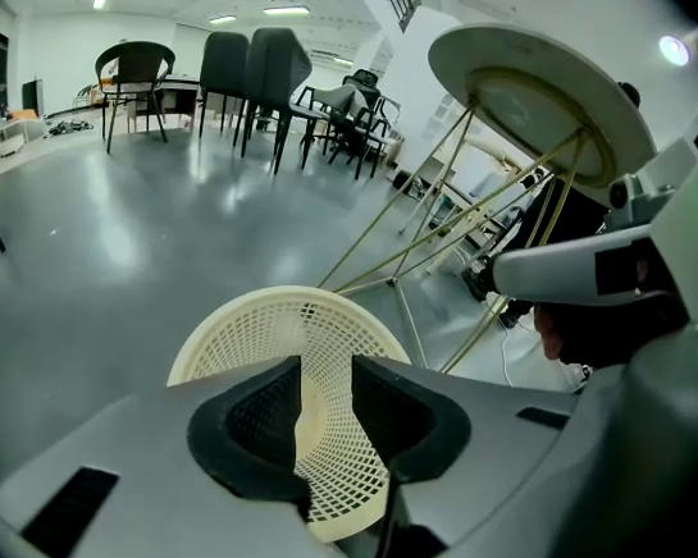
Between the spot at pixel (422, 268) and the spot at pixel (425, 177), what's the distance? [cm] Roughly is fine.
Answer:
386 cm
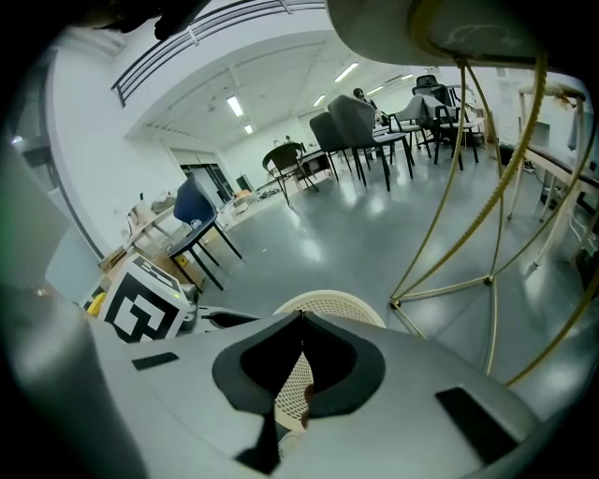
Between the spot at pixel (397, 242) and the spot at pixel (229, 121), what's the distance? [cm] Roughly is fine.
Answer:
572 cm
